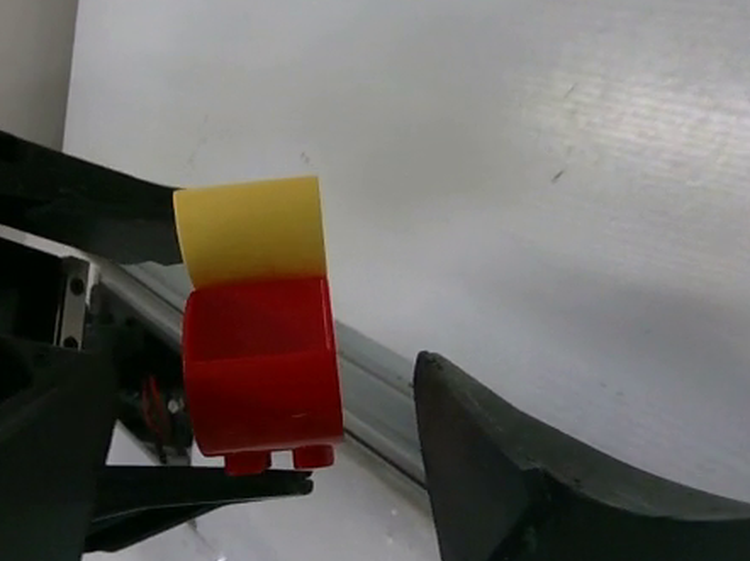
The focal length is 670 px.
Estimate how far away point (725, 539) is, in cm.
4.5
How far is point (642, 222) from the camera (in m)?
0.254
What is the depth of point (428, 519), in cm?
33.5
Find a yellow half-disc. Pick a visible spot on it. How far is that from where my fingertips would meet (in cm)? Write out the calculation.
Where the fingertips would meet: pixel (263, 367), depth ≈ 14.9 cm
Yellow half-disc: pixel (253, 231), depth ≈ 14.7 cm
Ahead = object depth - fingertip depth = 14.7 - 14.9 = -0.2 cm
Right of the fingertips ≈ -0.2 cm
Down from the fingertips ≈ -3.0 cm
Distance = √(ahead² + right² + down²) = √((-0.2)² + (-0.2)² + (-3.0)²) = 3.0 cm
